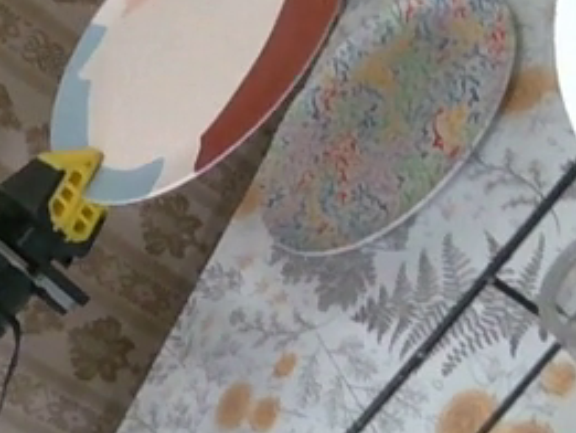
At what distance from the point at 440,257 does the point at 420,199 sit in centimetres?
5.5

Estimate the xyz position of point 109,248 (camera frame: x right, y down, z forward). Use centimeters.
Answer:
(-17.5, 3.1, 82.9)

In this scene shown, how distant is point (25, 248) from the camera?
0.529 meters

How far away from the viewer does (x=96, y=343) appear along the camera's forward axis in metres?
0.828

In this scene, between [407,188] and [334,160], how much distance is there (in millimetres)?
104

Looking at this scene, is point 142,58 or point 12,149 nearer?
point 142,58

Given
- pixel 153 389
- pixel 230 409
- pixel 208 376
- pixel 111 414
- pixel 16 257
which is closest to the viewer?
pixel 16 257

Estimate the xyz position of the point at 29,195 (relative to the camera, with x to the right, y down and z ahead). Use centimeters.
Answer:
(-16.6, -1.4, 54.0)

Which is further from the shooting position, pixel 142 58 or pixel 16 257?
pixel 142 58

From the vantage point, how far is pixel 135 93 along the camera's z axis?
0.596m

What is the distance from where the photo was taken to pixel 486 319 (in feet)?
1.734

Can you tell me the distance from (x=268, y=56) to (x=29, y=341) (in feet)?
1.365

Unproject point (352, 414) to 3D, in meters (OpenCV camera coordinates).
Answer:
(0.040, 0.127, 0.563)

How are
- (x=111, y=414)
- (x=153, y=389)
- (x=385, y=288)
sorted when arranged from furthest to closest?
(x=111, y=414)
(x=153, y=389)
(x=385, y=288)

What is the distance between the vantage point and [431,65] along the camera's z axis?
700 millimetres

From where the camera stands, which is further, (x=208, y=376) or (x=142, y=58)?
(x=208, y=376)

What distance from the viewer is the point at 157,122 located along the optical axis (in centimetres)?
56.0

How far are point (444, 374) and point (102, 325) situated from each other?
0.409 meters

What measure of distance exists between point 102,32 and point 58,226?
0.610 feet

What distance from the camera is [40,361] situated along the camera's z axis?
79.8 centimetres

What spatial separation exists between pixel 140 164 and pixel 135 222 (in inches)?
12.11

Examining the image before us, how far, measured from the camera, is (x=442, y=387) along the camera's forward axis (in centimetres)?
52.4

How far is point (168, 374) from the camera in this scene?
75.1 centimetres
